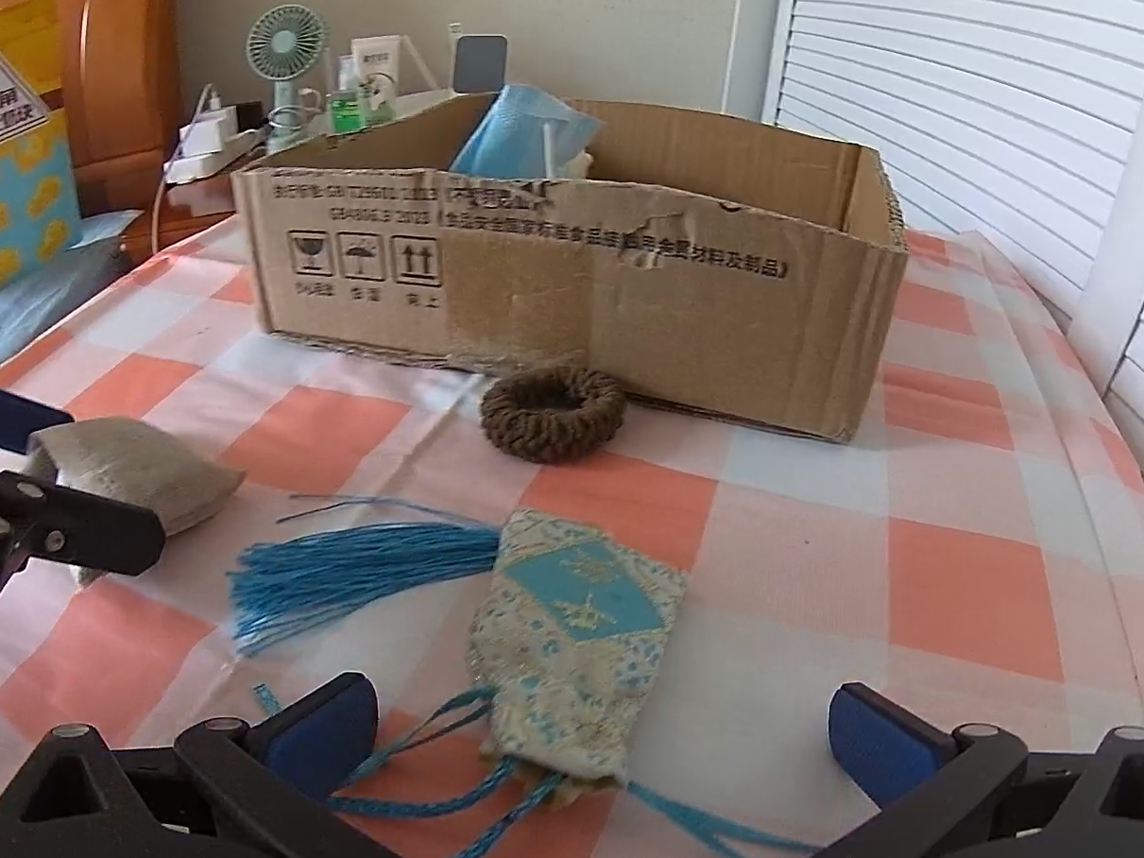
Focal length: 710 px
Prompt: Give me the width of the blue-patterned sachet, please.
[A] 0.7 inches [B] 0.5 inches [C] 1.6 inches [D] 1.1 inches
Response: C

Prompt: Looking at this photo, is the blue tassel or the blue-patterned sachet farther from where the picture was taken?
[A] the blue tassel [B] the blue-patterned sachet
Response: A

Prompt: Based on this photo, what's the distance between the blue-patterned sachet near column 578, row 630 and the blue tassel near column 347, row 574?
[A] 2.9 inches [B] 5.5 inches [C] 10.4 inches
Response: A

